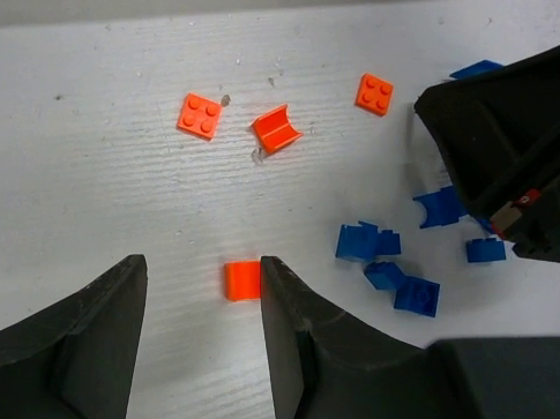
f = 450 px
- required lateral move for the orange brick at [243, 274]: right
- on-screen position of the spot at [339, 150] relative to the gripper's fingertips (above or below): above
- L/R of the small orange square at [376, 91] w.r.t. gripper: right
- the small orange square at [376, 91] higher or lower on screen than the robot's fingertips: higher
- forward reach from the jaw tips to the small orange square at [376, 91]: 103 millimetres
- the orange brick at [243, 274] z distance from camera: 189 millimetres
